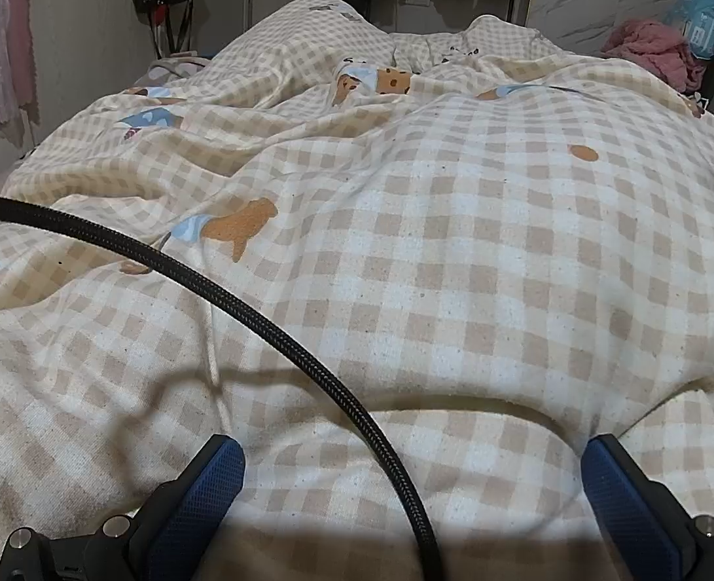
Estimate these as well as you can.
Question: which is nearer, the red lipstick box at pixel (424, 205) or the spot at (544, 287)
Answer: I don't see the red lipstick box anywhere in the frame.

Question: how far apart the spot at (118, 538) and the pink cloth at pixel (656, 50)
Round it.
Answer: Around 148 cm, point to point.

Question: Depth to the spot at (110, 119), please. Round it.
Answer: I'd estimate 27 cm.

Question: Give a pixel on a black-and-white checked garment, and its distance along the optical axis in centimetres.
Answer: I can't tell, because I don't see any black-and-white checked garment.

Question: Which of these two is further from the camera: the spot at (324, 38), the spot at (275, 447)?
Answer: The spot at (324, 38) sits farther back.

